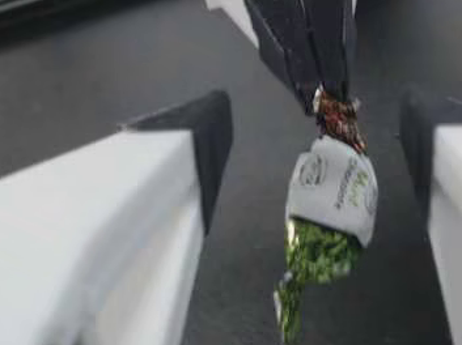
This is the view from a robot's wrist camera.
<question>Tell me the width of the white wrapper in the real world.</question>
<answer>1.9 cm</answer>
